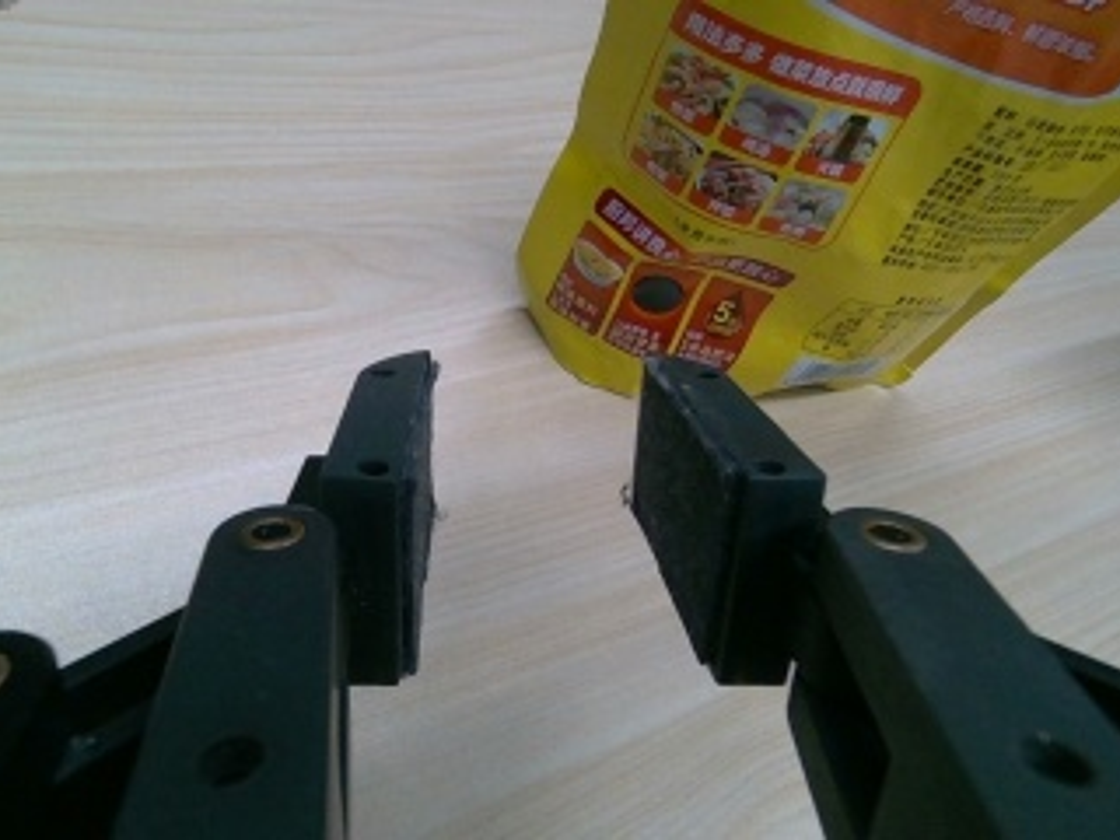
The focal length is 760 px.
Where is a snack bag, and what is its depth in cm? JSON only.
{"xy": [838, 155], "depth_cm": 15.0}
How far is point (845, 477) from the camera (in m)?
0.21
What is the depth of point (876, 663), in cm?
6.2
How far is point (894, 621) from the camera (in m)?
0.06
